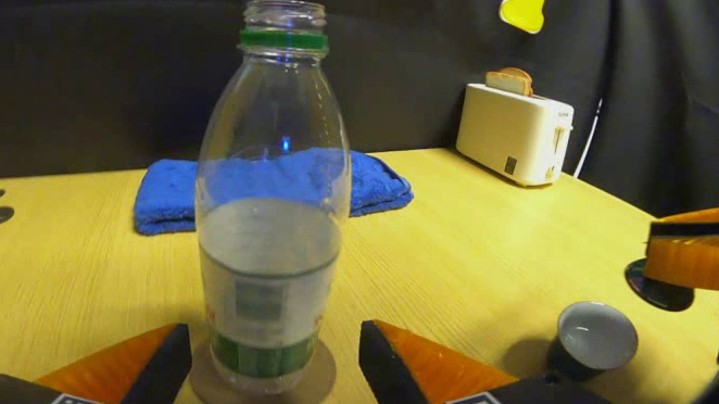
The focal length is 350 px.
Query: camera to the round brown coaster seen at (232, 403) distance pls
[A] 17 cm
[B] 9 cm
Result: [A]
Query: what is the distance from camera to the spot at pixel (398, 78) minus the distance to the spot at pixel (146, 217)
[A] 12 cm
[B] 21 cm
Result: [B]
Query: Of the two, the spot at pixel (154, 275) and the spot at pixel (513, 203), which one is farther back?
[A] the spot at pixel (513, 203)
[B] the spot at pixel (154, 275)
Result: [A]
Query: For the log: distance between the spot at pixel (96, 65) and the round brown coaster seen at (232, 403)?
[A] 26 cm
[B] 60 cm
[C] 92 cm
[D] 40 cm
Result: [D]
